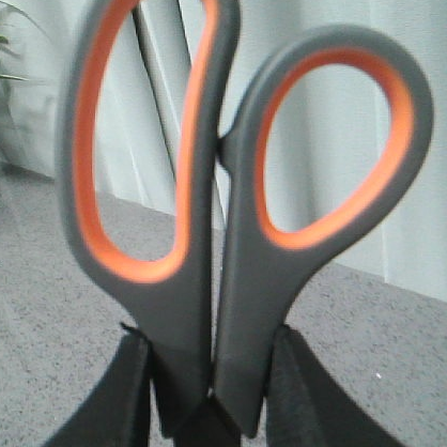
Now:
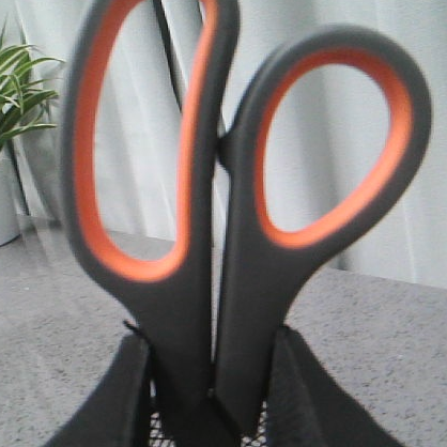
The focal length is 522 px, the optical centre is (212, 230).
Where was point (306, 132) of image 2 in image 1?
[288, 125]
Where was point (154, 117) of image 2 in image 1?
[122, 84]
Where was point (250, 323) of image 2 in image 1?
moved
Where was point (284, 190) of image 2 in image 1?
hidden
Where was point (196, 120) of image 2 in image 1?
moved
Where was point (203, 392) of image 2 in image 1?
moved
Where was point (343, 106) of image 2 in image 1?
[327, 101]
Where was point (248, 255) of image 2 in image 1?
moved
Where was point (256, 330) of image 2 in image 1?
moved
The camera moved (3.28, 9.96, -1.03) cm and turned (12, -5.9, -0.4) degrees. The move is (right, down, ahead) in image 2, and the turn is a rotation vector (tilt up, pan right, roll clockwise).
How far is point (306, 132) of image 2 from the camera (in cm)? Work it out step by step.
Match in image 1: (288, 125)
Lens distortion: small
Without the rotation = (288, 125) rotated by (-12, 5.9, 0.4) degrees = (342, 236)
Parallax in y = 236 - 132 = 104 px
Pixels from centre = 236 - 230 = 6 px
Depth = (focal length × move down - pixels from centre × move ahead) / parallax = (522 × 9.96 - 6 × (-1.03)) / 104 = (5199.12 - (-6.18)) / 104 = 5205.3 / 104 = 50.1 cm
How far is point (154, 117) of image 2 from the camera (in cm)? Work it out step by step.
Match in image 1: (122, 84)
Lens distortion: small
Without the rotation = (122, 84) rotated by (-12, 5.9, 0.4) degrees = (180, 198)
Parallax in y = 198 - 117 = 81 px
Pixels from centre = 198 - 230 = -32 px
Depth = (focal length × move down - pixels from centre × move ahead) / parallax = (522 × 9.96 - (-32) × (-1.03)) / 81 = (5199.12 - 32.96) / 81 = 5166.16 / 81 = 63.8 cm
